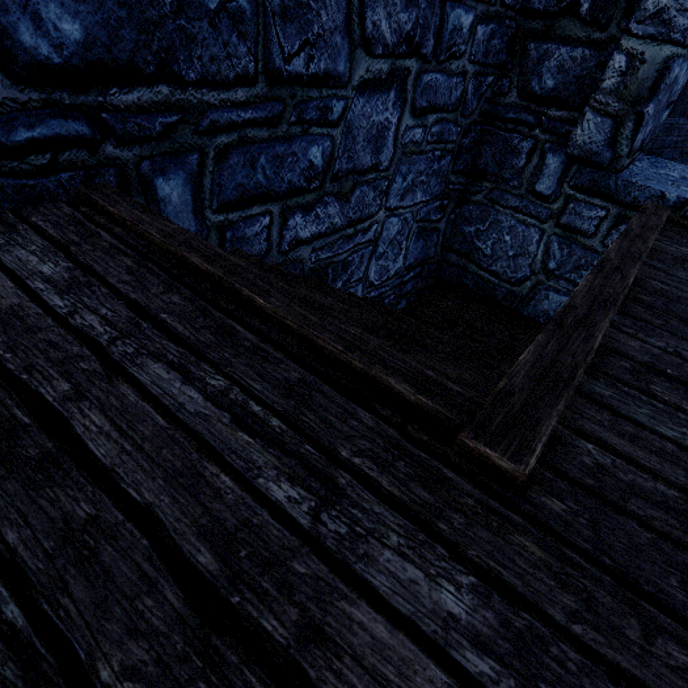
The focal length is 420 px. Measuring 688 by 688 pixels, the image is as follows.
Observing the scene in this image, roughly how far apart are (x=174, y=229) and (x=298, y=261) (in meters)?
1.87

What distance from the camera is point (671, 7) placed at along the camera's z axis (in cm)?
347

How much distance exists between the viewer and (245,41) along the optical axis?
229 cm

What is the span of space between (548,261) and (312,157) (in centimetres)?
334

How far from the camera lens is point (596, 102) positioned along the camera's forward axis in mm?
4007

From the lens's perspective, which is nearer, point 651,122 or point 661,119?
point 651,122

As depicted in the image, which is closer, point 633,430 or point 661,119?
point 633,430

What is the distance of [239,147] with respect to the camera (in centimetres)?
256

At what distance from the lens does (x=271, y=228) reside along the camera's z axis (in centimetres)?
309

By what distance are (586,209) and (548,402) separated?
4333 mm

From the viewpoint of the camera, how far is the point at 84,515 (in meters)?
0.78

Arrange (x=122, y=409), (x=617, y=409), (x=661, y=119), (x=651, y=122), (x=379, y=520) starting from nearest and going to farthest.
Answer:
1. (x=379, y=520)
2. (x=122, y=409)
3. (x=617, y=409)
4. (x=651, y=122)
5. (x=661, y=119)

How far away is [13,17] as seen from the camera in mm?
1581

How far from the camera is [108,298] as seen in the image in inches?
51.9

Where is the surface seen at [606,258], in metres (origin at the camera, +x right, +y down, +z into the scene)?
(1.33, -0.42, 2.11)

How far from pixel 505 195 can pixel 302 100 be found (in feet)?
10.5

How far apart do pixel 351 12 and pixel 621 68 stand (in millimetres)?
2654

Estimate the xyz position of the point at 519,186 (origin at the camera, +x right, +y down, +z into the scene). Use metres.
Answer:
(2.05, -1.81, 4.93)

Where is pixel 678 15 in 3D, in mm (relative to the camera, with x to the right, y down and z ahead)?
(2695, -2634, 3467)

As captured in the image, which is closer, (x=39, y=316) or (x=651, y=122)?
(x=39, y=316)

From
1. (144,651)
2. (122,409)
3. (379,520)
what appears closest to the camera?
(144,651)

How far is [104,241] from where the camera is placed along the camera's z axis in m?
1.58

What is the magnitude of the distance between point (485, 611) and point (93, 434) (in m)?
0.88
